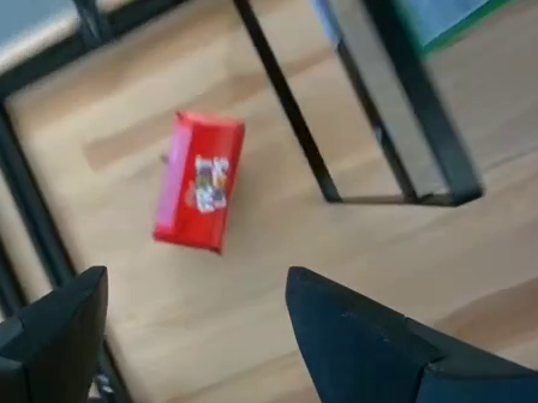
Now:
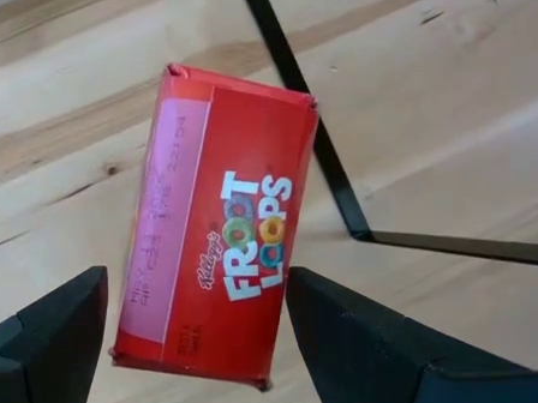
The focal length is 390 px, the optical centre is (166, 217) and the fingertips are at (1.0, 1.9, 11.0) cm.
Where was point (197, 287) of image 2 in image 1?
[185, 205]
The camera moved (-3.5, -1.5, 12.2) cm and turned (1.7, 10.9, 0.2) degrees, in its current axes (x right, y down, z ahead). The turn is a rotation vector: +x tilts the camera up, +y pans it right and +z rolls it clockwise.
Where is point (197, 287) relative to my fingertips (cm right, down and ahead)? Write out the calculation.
In image 1: (185, 205)
Lens distortion: small
With the camera's turn undone = (185, 205) rotated by (-1.7, -10.9, -0.2) degrees = (110, 217)
Parallax in x = 110 - 197 = -87 px
Pixels from centre = 110 - 166 = -56 px
Depth = (focal length * move right - pixels from centre * move ahead) / parallax = (390 * (-3.5) - (-56) * 12.2) / (-87) = (-1365 - (-683.2)) / (-87) = -681.8 / (-87) = 7.8 cm
Right of the camera = (x - centre x) * depth / focal length = (197 - 166) * 7.8 / 390 = 0.6 cm
Down from the camera = (y - centre y) * depth / focal length = (287 - 217) * 7.8 / 390 = 1.4 cm
Offset = (right, down, depth) - fingertips = (0.6, 1.4, 7.8) - (1.0, 1.9, 11.0) = (-0.4, -0.5, -3.2) cm
Between the fingers? maybe
